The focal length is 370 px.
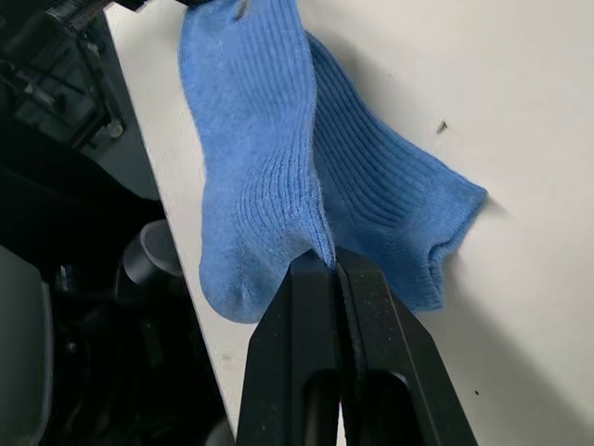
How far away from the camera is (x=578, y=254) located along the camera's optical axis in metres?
0.126

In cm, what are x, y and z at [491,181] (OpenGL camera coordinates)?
(7.9, 1.7, -14.6)

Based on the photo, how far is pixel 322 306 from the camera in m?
0.067

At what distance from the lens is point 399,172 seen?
151 mm

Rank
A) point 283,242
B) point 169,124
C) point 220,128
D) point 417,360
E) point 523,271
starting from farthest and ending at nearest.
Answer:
point 169,124 → point 220,128 → point 523,271 → point 283,242 → point 417,360

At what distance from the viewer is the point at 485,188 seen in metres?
0.146

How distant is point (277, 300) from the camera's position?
6.9cm

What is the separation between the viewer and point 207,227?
14.8 centimetres

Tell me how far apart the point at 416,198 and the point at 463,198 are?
1.8 cm

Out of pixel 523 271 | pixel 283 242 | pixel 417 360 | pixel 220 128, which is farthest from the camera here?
pixel 220 128

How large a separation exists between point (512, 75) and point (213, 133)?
0.136 metres

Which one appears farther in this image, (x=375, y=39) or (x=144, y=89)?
(x=144, y=89)

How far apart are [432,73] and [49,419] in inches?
11.73

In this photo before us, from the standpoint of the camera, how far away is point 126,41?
1.174 feet

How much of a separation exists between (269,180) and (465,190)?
0.081 metres

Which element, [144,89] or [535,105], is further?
[144,89]

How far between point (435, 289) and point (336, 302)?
3.00 inches

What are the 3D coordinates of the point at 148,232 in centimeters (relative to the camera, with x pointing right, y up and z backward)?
(-16.4, -1.1, -40.5)

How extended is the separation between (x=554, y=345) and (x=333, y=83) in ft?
0.445

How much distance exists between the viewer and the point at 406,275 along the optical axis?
13.4cm

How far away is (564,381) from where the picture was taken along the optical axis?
0.119m

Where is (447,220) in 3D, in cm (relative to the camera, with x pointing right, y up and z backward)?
(6.0, 0.1, -14.2)
